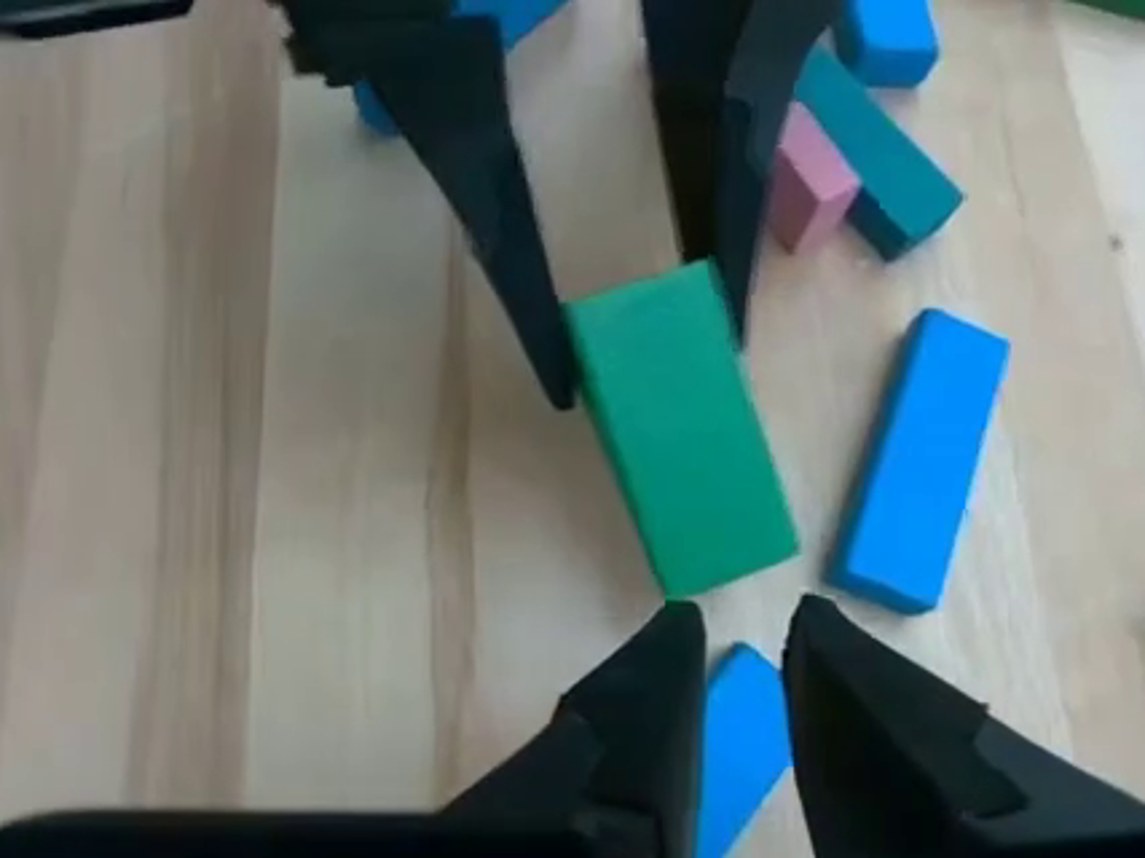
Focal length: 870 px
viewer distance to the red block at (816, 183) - 9 inches
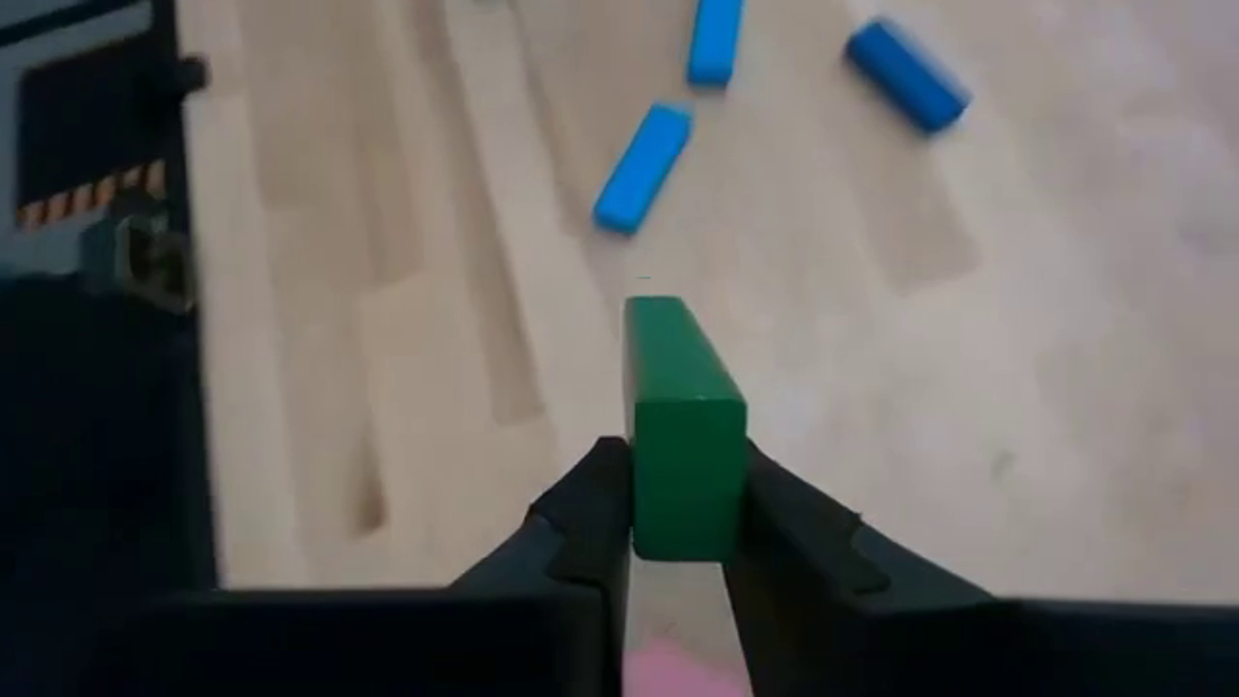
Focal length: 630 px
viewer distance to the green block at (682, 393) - 3 inches
